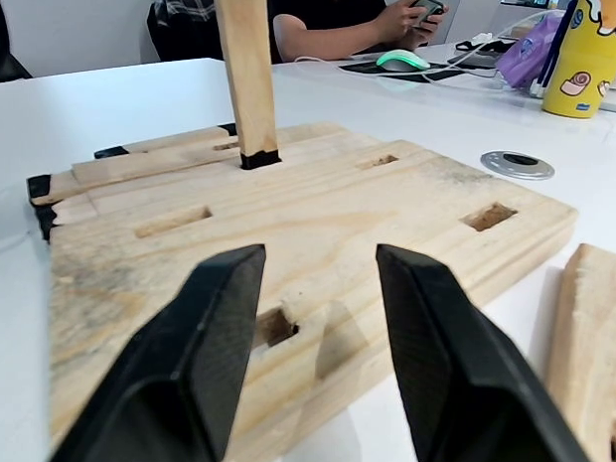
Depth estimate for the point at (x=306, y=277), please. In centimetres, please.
approximately 12.1 cm

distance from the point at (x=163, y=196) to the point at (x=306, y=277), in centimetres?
approximately 10.6 cm

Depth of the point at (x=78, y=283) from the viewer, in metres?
approximately 0.115 m

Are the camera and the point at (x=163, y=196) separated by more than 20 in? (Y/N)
N

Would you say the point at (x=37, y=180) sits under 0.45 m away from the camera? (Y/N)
Y

